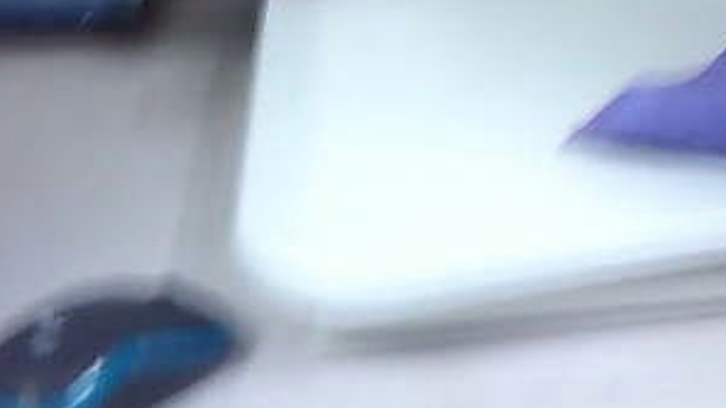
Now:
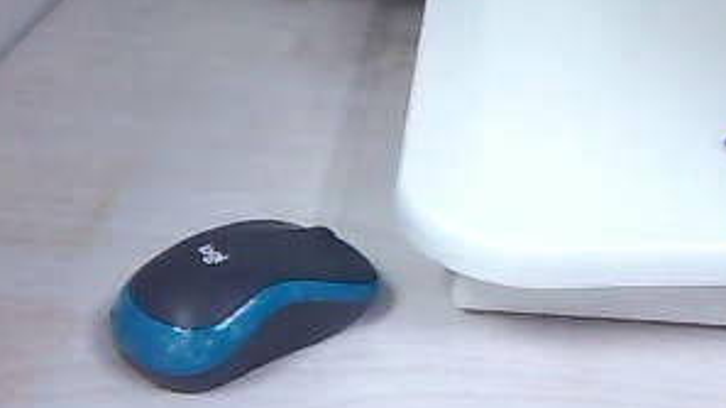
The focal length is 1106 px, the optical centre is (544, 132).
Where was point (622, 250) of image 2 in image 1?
[473, 258]
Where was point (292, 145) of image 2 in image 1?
[138, 210]
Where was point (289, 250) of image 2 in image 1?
[136, 312]
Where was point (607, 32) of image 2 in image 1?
[445, 52]
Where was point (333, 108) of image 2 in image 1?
[179, 167]
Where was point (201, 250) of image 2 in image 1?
[41, 326]
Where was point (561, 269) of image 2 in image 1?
[414, 287]
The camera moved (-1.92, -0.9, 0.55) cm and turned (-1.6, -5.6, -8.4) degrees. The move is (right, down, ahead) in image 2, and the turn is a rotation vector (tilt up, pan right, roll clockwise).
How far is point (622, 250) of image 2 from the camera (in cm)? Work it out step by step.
Match in image 1: (473, 258)
Lens distortion: small
With the camera's turn undone = (473, 258) rotated by (1.6, 5.6, 8.4) degrees = (566, 223)
Parallax in x = 566 - 622 = -56 px
Pixels from centre = 566 - 544 = 22 px
Depth = (focal length · move right - pixels from centre · move ahead) / parallax = (1106 · (-1.92) - 22 · 0.55) / (-56) = (-2123.52 - 12.1) / (-56) = -2135.62 / (-56) = 38.1 cm
